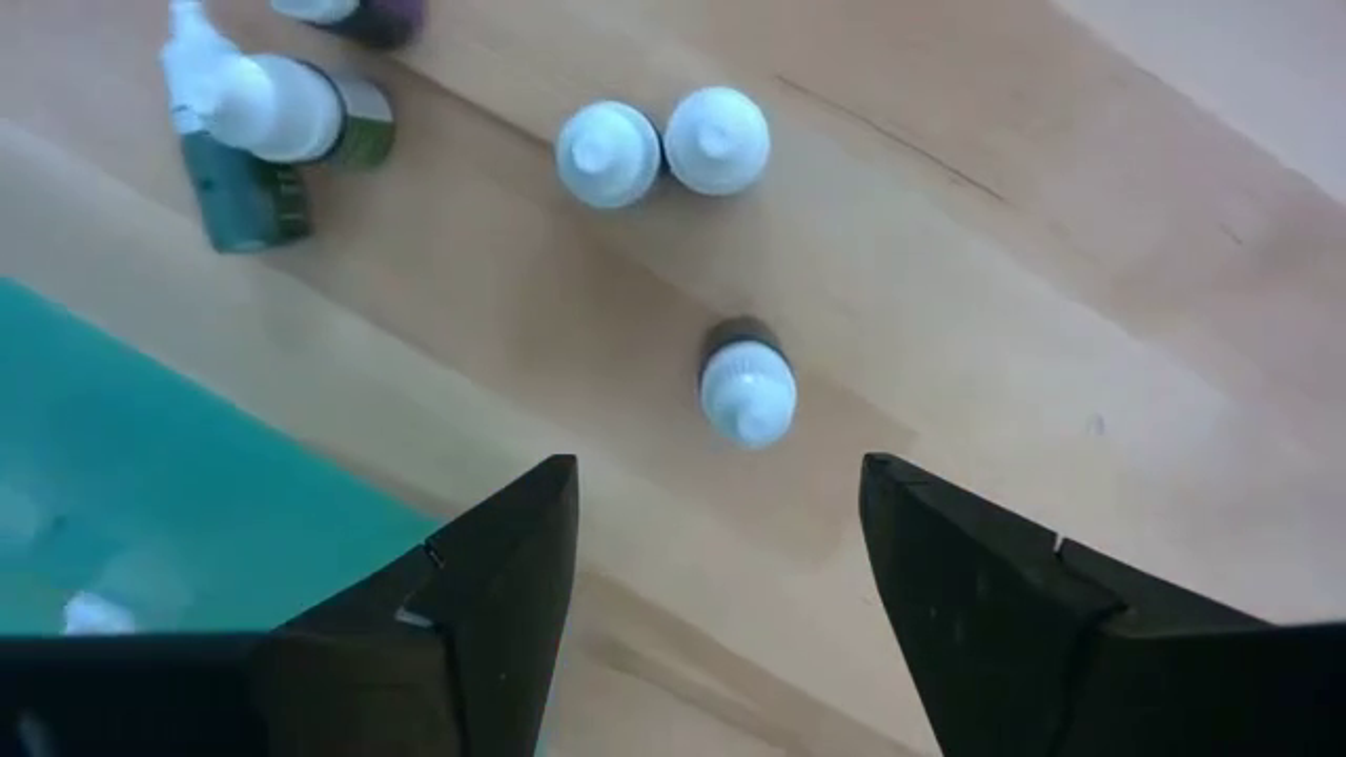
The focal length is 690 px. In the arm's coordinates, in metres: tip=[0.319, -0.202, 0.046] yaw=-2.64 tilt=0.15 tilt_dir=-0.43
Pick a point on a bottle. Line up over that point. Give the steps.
Bottle: at (610, 156)
Spot straight below the gripper: (734, 399)
Offset right in the image ≈ -0.021 m
Offset up in the image ≈ 0.051 m
Image right, in the arm's axes = (cos(yaw), sin(yaw)) = (cos(-2.64), sin(-2.64)) = (-0.877, -0.481)
Image up, in the arm's axes = (-sin(yaw), cos(yaw)) = (0.481, -0.877)
Move = offset right · image right + offset up · image up = -0.021 · (-0.877, -0.481) + 0.051 · (0.481, -0.877) = (0.043, -0.035) m
New position = tip + move = (0.319, -0.202) + (0.043, -0.035) = (0.362, -0.237) m
Length of the move = √(0.043² + (-0.035)²) = 0.055 m
Lined up already (within 0.02 m)? 0.055 ≥ 0.02, so no
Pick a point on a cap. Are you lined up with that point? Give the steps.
Cap: at (718, 135)
Spot straight below the gripper: (734, 399)
Offset right in the image ≈ -0.005 m
Offset up in the image ≈ 0.054 m
Image right, in the arm's axes = (cos(yaw), sin(yaw)) = (cos(-2.64), sin(-2.64)) = (-0.877, -0.481)
Image up, in the arm's axes = (-sin(yaw), cos(yaw)) = (0.481, -0.877)
Move = offset right · image right + offset up · image up = -0.005 · (-0.877, -0.481) + 0.054 · (0.481, -0.877) = (0.030, -0.045) m
New position = tip + move = (0.319, -0.202) + (0.030, -0.045) = (0.349, -0.247) m
Length of the move = √(0.030² + (-0.045)²) = 0.054 m
Lined up (within 0.02 m)? 0.054 ≥ 0.02, so no
